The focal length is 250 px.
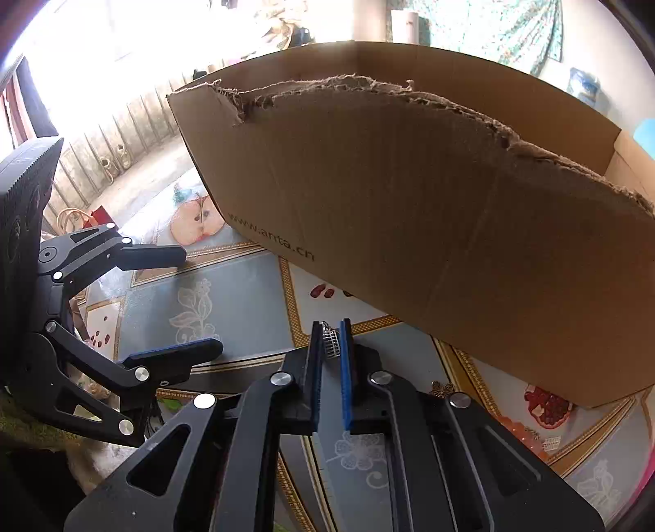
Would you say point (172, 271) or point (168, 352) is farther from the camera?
point (172, 271)

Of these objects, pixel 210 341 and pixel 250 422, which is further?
pixel 210 341

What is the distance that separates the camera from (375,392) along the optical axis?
0.074 m

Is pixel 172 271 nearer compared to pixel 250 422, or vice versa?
pixel 250 422

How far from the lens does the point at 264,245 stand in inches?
8.66

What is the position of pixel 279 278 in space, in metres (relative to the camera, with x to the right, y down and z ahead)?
(-0.045, 0.008, 0.204)

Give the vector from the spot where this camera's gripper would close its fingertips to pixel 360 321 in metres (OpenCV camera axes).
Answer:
(0.017, 0.001, 0.047)

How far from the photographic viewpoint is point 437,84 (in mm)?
204

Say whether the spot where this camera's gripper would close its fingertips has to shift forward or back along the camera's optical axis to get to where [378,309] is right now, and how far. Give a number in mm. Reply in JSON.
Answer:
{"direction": "forward", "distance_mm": 49}

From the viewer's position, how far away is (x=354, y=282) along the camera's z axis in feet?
0.555

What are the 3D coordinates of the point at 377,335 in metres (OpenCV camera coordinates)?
(0.029, 0.045, 0.165)

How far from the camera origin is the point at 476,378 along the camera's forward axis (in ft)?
0.463

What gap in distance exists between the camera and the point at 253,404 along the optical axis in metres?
0.063

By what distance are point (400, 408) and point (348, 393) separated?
0.065 ft

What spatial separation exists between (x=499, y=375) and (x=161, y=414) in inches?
10.18

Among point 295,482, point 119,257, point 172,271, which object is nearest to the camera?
point 295,482

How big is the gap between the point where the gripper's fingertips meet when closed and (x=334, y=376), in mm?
42

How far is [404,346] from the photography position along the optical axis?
0.159 m

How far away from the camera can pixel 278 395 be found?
2.81 inches

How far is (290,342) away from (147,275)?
0.187m

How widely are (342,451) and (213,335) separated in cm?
13.1

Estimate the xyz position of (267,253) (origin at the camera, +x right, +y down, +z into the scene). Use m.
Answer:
(-0.060, -0.014, 0.220)

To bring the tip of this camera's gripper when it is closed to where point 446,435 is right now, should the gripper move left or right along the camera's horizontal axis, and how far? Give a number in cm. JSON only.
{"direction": "right", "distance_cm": 3.2}

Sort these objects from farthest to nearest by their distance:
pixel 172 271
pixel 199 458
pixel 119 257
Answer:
1. pixel 172 271
2. pixel 119 257
3. pixel 199 458

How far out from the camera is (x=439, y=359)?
0.152 metres

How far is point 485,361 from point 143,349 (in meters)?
0.284

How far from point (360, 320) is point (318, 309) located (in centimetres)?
3.2
